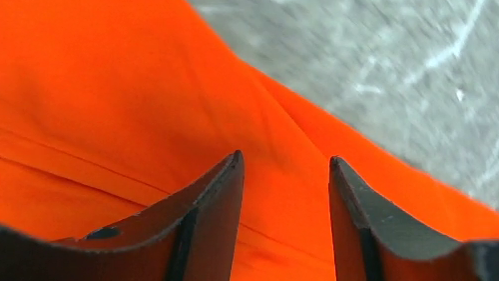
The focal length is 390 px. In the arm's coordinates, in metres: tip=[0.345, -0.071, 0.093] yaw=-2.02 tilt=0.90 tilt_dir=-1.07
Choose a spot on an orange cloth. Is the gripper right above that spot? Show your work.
Orange cloth: at (117, 97)
Going straight down, the gripper lands at: (211, 129)
Offset right in the picture ~ -0.044 m
Offset up in the picture ~ 0.020 m
Picture right, in the arm's axes = (cos(yaw), sin(yaw)) = (cos(-2.02), sin(-2.02)) = (-0.434, -0.901)
Picture up, in the arm's axes = (-sin(yaw), cos(yaw)) = (0.901, -0.434)
Move = offset right * picture right + offset up * picture up = -0.044 * (-0.434, -0.901) + 0.020 * (0.901, -0.434) = (0.037, 0.031) m
Goal = tip + move = (0.345, -0.071) + (0.037, 0.031) = (0.382, -0.040) m
Length of the move = sqrt(0.037**2 + 0.031**2) = 0.048 m
Lined up (within 0.02 m)? 0.048 >= 0.02, so no
